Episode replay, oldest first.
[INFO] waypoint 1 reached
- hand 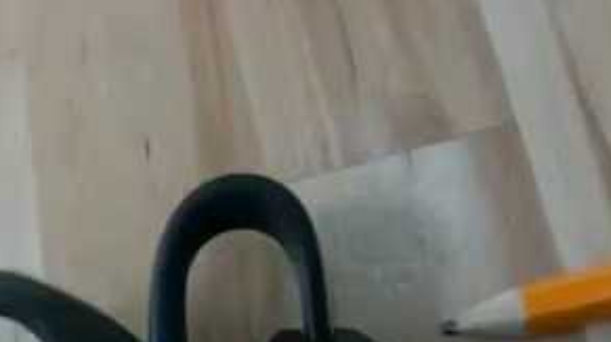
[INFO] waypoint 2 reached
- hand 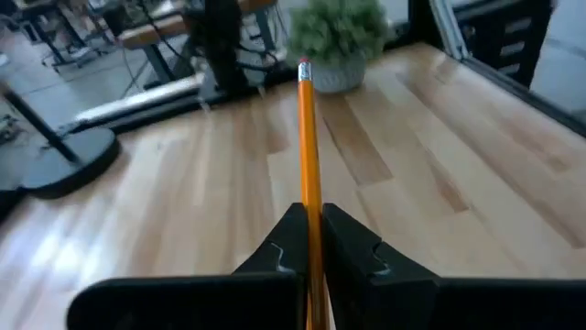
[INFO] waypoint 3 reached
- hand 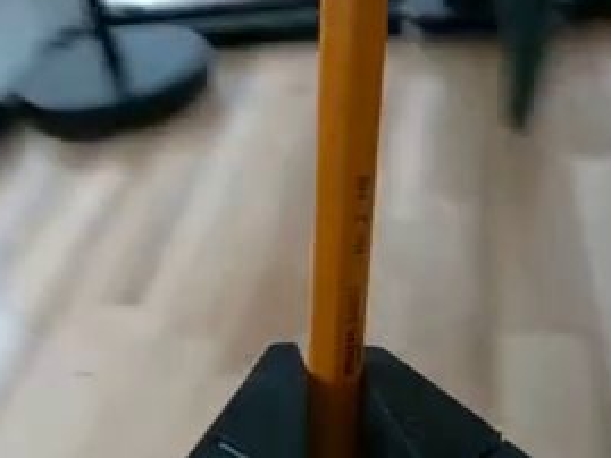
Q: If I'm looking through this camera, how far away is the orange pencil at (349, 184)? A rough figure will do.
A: Close to 9 cm.
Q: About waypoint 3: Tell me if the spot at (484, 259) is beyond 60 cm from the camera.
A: No
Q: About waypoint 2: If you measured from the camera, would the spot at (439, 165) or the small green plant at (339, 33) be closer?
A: Closer: the spot at (439, 165)
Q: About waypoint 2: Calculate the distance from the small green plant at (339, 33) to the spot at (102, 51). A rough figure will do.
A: Somewhere around 599 cm.
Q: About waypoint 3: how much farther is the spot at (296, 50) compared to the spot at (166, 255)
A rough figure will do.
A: The spot at (296, 50) is farther by 21 cm.
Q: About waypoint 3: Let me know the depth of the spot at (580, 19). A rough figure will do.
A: Looks like 60 cm.
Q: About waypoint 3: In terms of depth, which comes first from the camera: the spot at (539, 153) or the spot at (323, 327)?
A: Pretty sure it's the spot at (323, 327).
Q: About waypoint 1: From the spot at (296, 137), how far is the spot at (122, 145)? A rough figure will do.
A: Just about 3 cm.
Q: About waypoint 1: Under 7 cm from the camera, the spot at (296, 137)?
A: No
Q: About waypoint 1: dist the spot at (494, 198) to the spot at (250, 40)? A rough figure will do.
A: Roughly 5 cm in a straight line.
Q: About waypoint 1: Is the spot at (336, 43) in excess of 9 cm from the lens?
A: Yes
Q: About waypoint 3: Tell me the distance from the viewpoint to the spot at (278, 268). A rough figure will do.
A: Estimated at 40 cm.
